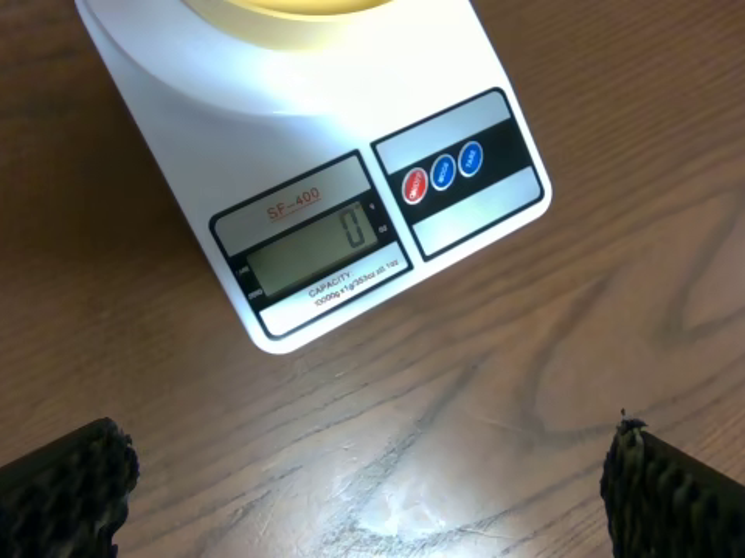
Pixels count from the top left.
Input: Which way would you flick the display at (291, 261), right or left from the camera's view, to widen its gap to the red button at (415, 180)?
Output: left
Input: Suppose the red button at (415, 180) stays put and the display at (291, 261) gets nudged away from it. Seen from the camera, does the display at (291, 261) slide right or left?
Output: left
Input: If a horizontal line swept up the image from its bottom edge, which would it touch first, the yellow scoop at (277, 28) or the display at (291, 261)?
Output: the display
